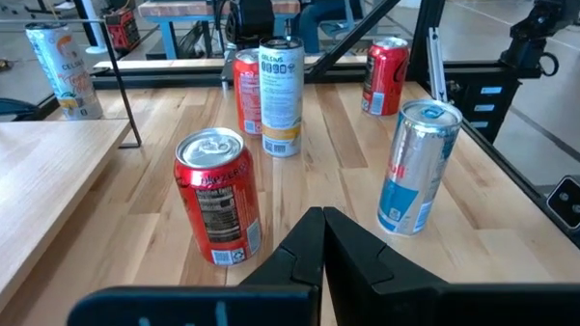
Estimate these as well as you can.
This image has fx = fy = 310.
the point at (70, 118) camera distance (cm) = 53.8
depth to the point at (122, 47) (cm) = 353.9
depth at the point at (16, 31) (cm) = 422.5
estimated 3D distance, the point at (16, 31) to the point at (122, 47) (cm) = 194.0
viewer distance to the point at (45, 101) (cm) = 58.1
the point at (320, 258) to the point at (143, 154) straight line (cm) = 46.2
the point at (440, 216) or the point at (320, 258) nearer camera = point at (320, 258)
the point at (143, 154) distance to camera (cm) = 47.0
